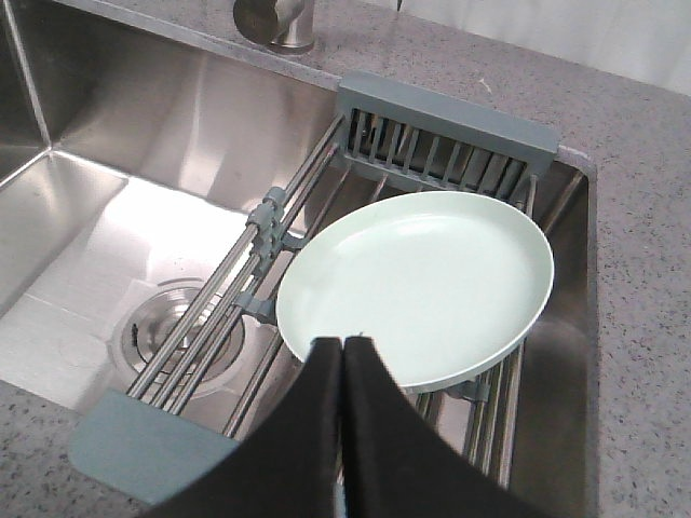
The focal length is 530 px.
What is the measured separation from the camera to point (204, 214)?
60.7cm

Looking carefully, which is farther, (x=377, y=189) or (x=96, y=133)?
(x=96, y=133)

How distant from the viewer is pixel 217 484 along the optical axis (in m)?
0.06

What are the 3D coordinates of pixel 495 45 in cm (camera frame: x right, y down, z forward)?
(15.5, -20.8, 57.7)

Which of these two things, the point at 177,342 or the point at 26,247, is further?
the point at 26,247

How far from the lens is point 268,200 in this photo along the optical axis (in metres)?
0.38

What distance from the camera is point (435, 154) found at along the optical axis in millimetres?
487

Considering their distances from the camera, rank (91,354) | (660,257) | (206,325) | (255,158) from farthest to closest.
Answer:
1. (255,158)
2. (91,354)
3. (660,257)
4. (206,325)

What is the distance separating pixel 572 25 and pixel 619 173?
0.676 ft

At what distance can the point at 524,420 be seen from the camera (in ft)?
1.00

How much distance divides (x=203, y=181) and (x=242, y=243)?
284 millimetres

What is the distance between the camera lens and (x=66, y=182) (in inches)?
24.11

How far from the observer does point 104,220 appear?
1.917ft

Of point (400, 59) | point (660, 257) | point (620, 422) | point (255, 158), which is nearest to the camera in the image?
point (620, 422)

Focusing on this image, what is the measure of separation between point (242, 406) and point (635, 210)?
32.2 centimetres

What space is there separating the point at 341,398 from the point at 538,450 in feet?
0.76

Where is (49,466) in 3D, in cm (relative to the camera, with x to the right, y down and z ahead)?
(-12.4, 9.4, 22.3)

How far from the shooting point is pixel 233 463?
0.07 m

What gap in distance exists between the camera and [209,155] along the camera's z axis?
0.58m

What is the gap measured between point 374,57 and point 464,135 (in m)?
0.13

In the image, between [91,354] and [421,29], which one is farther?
[421,29]

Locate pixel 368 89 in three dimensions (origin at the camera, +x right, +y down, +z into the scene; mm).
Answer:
(17, -133, 472)

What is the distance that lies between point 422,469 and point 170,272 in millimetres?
517
